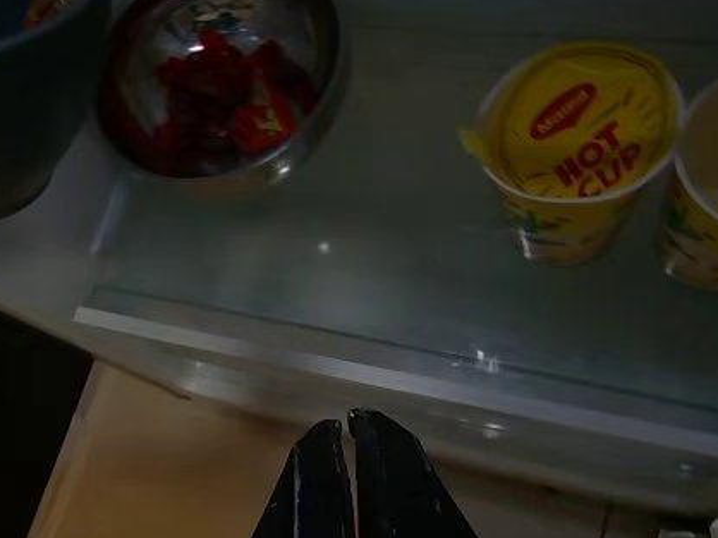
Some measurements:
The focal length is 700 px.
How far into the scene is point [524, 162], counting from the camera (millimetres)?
Looks like 344 millimetres.
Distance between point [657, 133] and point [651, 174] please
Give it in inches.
Around 1.0 inches.
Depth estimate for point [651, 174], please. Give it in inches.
The camera is 11.7 inches from point [651, 174].
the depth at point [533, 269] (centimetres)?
The depth is 42.3 centimetres.
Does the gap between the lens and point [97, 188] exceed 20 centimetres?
Yes.
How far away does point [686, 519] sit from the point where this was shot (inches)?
25.0 inches or so.
